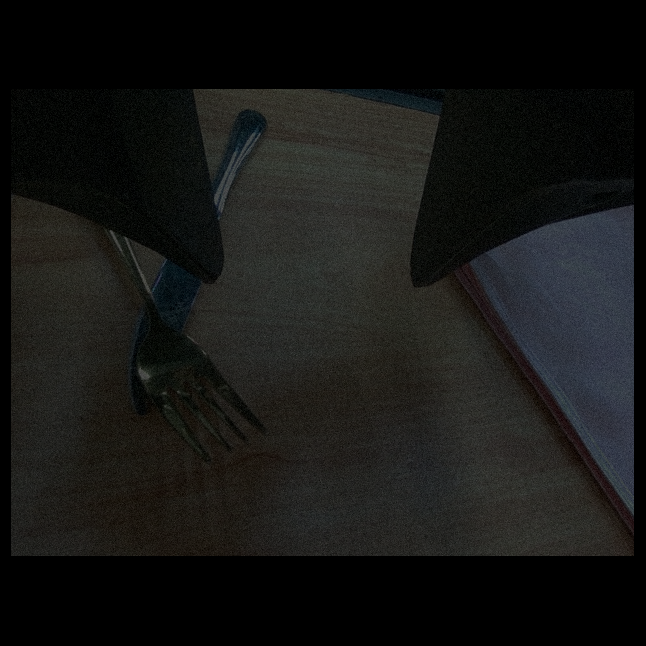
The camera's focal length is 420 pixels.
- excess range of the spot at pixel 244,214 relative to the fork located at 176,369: 5.8 cm
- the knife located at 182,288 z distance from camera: 16.1 cm
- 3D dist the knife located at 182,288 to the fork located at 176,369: 3.6 cm
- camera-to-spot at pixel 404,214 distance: 24.4 cm
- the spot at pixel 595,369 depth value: 22.5 cm
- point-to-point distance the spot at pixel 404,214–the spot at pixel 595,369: 13.4 cm
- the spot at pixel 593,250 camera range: 30.0 cm
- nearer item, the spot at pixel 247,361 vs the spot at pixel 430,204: the spot at pixel 430,204
